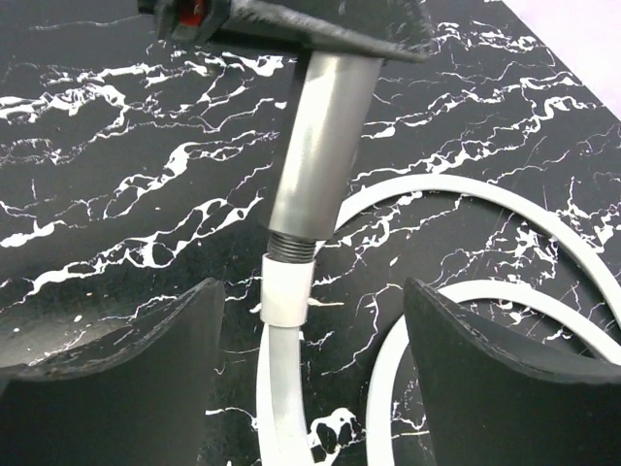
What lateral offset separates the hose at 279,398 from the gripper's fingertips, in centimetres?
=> My estimate is 1.3 centimetres to the left.
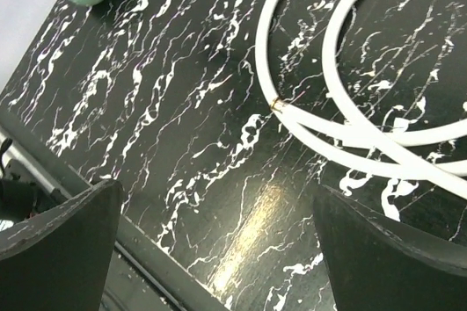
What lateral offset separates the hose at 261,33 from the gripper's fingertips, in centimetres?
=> My estimate is 6.0 centimetres to the right.
